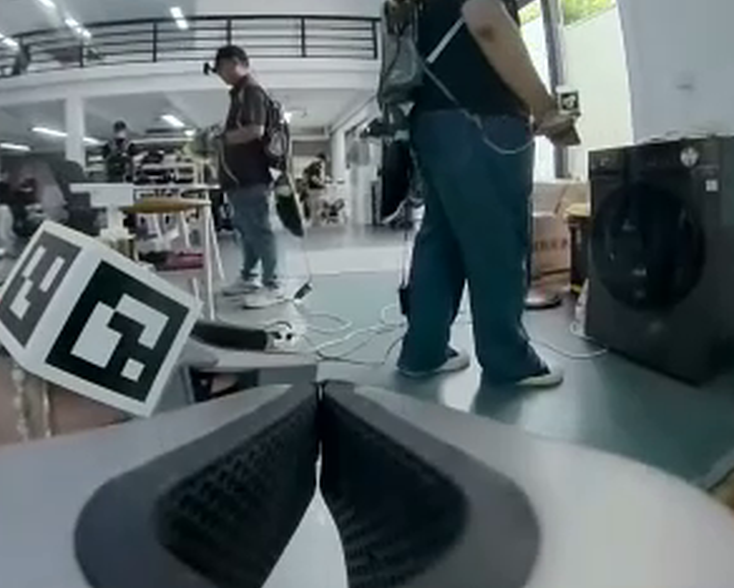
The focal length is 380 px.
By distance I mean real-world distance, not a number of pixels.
the point at [451, 275] distance from the point at [561, 187]: 170 cm
the point at [86, 94] distance from the point at [94, 86]: 18 cm
the point at [333, 327] distance from the point at [164, 1]: 670 cm
the point at [86, 94] observed depth: 440 cm
the point at [451, 275] compared to the point at [333, 327], nearer: the point at [451, 275]
